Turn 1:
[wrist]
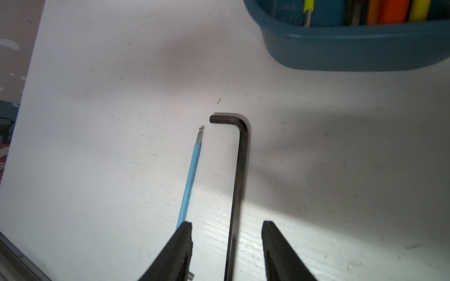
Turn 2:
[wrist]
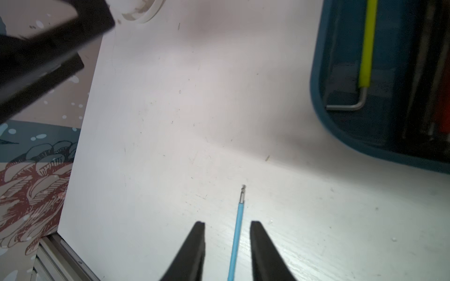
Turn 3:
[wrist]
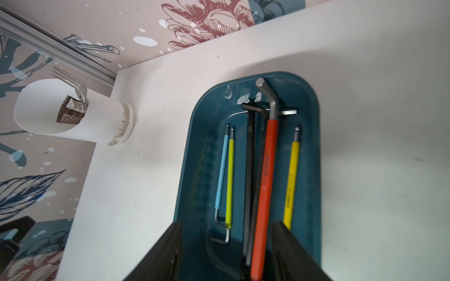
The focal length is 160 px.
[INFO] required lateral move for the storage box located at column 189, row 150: left
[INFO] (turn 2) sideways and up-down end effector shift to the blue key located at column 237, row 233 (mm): 14 to the right and 92 down
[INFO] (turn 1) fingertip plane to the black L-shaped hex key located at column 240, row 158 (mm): 67
